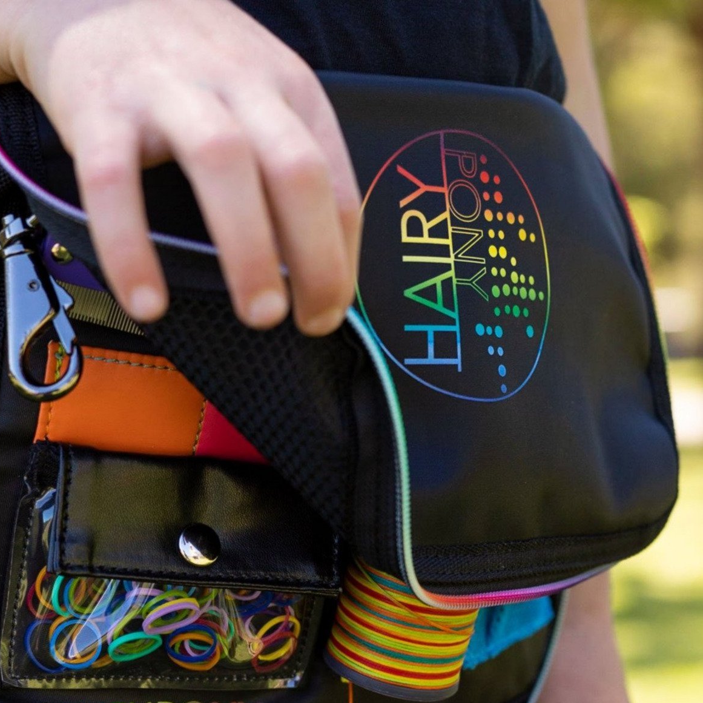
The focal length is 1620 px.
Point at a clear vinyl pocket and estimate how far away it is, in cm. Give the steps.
Position in the image: (161, 575)
Edge pixels: (9, 570), (338, 580)
Size in the image = sqrt((338 - 9)**2 + (580 - 570)**2) = 329 px
Actual size ~ 10.8 cm
Depth = focal length * actual size / size in the image = 1620 * 10.8 / 329 = 53.2 cm
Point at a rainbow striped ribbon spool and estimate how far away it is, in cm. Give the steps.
Position in the image: (396, 638)
Edge pixels: (338, 605), (459, 672)
Size in the image = sqrt((459 - 338)**2 + (672 - 605)**2) = 138 px
Actual size ~ 4.7 cm
Depth = focal length * actual size / size in the image = 1620 * 4.7 / 138 = 55.2 cm
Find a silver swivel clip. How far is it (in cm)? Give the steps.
Position in the image: (29, 305)
Edge pixels: (3, 218), (59, 396)
Size in the image = sqrt((59 - 3)**2 + (396 - 218)**2) = 187 px
Actual size ~ 5.8 cm
Depth = focal length * actual size / size in the image = 1620 * 5.8 / 187 = 50.2 cm
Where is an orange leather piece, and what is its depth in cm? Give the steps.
Position in the image: (124, 405)
Edge pixels: (42, 404), (203, 414)
Size in the image = sqrt((203 - 42)**2 + (414 - 404)**2) = 161 px
Actual size ~ 5.2 cm
Depth = focal length * actual size / size in the image = 1620 * 5.2 / 161 = 52.3 cm
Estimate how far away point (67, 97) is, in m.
0.42
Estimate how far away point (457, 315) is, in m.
0.53
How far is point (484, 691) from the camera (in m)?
0.62
